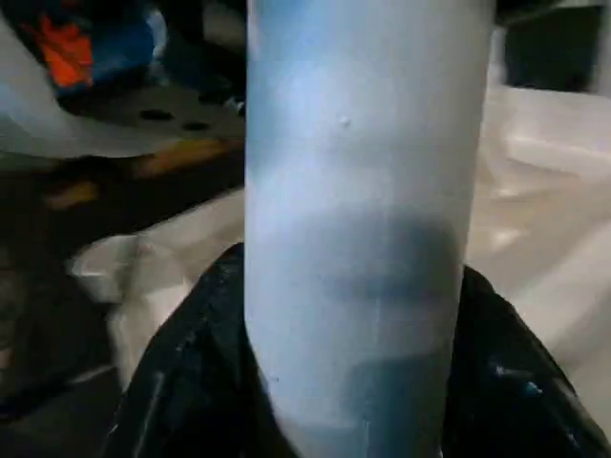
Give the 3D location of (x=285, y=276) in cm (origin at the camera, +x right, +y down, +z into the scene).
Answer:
(-0.3, 0.8, 6.4)

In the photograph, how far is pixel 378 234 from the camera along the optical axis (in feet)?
0.194

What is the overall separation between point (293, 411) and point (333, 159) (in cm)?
4.6

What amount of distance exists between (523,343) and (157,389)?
0.200 feet

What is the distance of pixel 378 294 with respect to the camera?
0.061 metres

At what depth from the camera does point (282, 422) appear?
0.233ft

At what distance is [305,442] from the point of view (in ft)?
0.228

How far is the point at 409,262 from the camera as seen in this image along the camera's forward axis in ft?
0.200

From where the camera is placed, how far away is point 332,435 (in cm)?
6.8

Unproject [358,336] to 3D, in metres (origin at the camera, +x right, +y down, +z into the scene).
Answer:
(0.009, 0.017, 0.063)

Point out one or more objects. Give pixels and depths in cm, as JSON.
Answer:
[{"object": "leg", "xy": [364, 192], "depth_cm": 5.8}]

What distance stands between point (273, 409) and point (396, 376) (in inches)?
0.96

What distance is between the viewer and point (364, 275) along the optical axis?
2.38 inches

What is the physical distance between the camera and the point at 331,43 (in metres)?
0.055

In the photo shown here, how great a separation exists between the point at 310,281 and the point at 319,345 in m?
0.011
